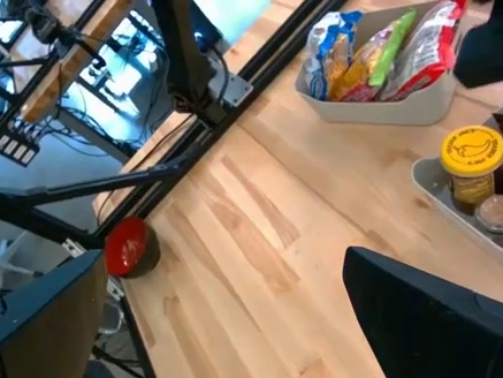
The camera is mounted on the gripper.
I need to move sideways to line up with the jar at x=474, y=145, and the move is 241 mm right.
